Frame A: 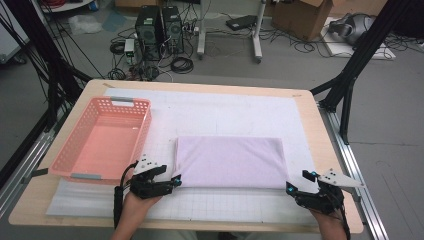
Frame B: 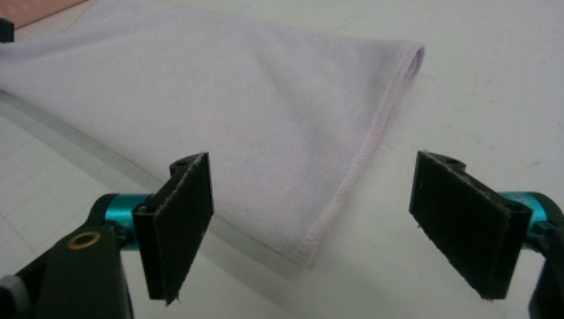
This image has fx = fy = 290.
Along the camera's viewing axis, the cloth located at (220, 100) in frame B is 9.1 inches out.
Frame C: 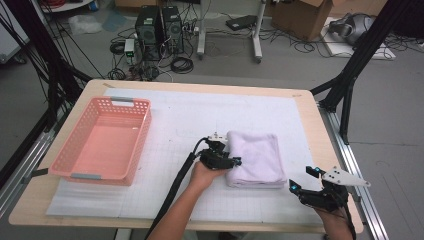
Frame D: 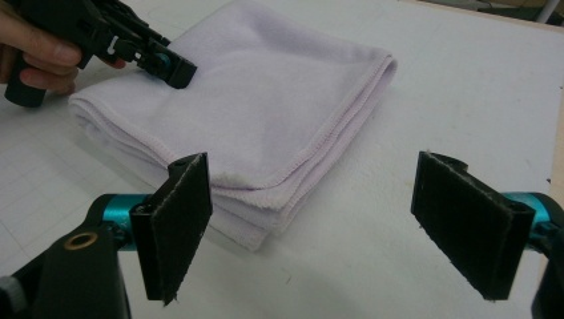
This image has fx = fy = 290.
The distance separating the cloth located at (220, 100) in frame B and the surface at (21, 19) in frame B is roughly 13.4 inches.
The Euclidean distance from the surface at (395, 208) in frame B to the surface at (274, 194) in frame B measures 2.6 inches.
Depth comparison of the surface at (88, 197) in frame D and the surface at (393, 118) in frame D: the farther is the surface at (393, 118) in frame D.
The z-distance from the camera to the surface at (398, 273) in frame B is 5.2 inches.
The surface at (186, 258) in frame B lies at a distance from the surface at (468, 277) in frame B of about 3.0 inches.
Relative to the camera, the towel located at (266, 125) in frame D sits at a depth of 8.0 inches.
